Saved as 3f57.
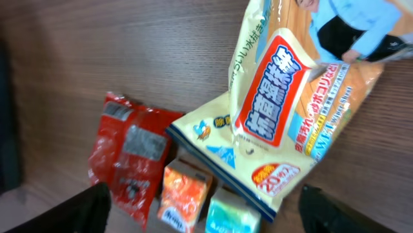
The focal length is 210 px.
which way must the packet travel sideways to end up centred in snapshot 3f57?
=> right
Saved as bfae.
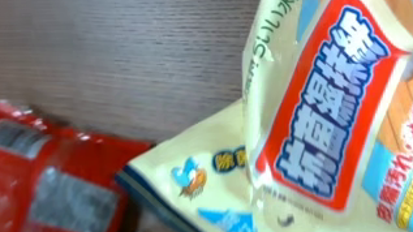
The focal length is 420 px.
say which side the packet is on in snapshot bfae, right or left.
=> left
